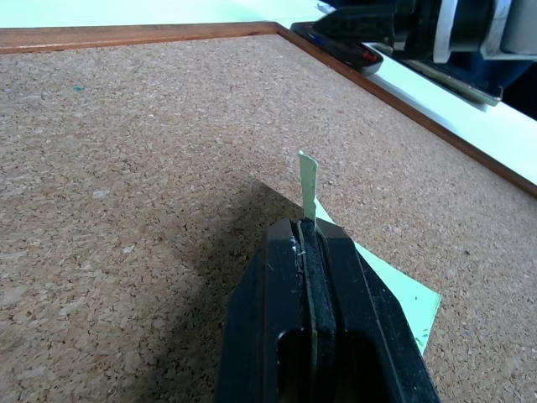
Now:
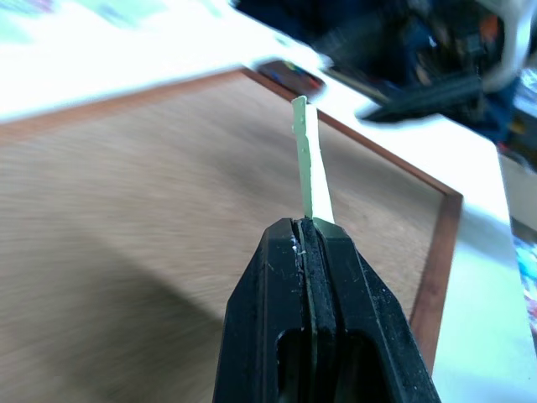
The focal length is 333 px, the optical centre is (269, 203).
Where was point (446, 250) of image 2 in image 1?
out of view
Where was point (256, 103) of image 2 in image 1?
[292, 68]
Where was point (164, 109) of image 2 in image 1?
[159, 59]
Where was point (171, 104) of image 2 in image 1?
[170, 54]
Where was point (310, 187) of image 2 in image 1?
moved
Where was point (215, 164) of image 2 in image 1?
[223, 143]
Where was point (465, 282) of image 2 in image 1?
out of view
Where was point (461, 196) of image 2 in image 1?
out of view
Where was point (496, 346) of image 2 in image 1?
out of view
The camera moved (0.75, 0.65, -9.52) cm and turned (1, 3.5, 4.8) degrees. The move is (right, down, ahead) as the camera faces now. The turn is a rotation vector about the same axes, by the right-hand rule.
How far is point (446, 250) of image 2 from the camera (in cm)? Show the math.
Match in image 1: out of view, so can't triangulate
Depth by eye: about 27.2 cm
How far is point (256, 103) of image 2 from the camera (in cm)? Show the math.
Match in image 1: (292, 68)
Lens distortion: small
Corrected for the turn = (292, 68) rotated by (-1, -3.5, -4.8) degrees = (261, 74)
Disparity in y = 74 - 103 = -29 px
Pixels from centre = 74 - 203 = -129 px
Depth = (focal length * move down - pixels from centre * move ahead) / disparity = (333 * 0.65 - (-129) * (-9.52)) / (-29) = (216.45 - 1228.08) / (-29) = -1011.63 / (-29) = 34.9 cm
